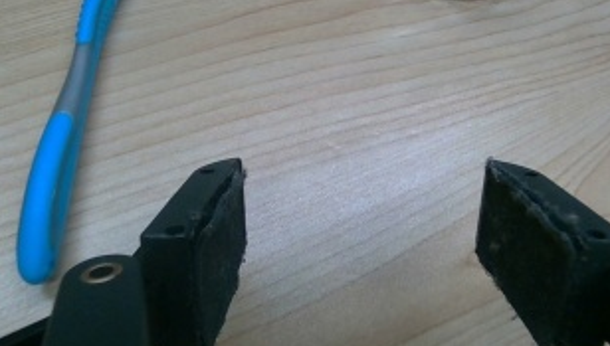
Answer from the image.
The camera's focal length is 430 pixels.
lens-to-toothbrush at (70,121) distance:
5 inches
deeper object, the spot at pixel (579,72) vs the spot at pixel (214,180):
The spot at pixel (579,72)
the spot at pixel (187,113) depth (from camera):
6 inches
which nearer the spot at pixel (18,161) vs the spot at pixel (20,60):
The spot at pixel (18,161)
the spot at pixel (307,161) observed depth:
5 inches
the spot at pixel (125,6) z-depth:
7 inches
